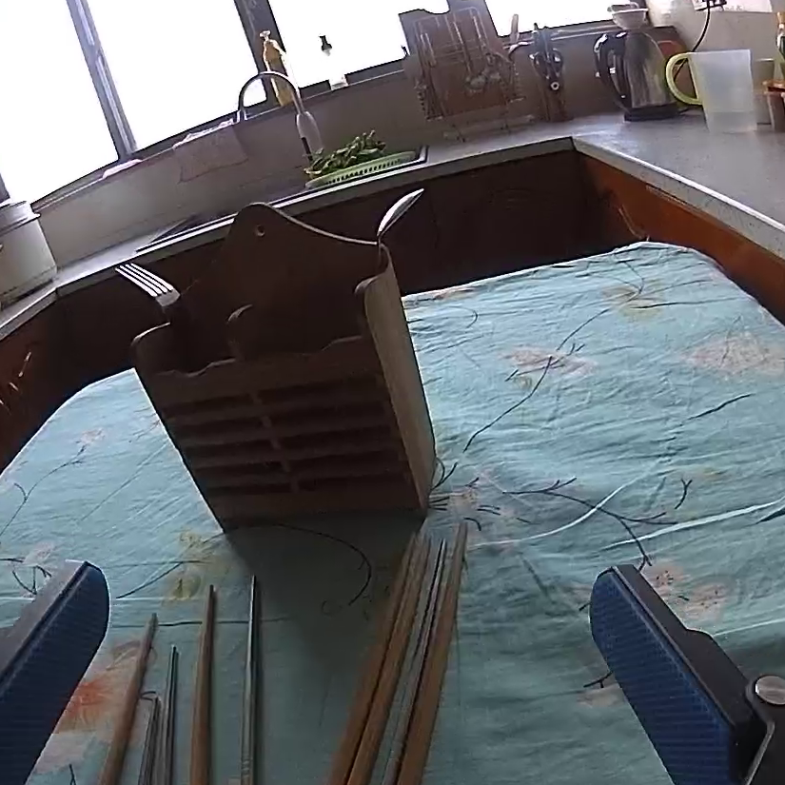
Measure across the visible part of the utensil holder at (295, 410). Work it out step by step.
True span ≈ 17.7 cm
Edge pixels: (269, 205), (293, 519)
Apparent span = sqrt((293 - 269)^2 + (519 - 205)^2) = 315 px
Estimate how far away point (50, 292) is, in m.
1.37
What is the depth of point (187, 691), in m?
0.24
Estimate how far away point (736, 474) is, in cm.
24.7
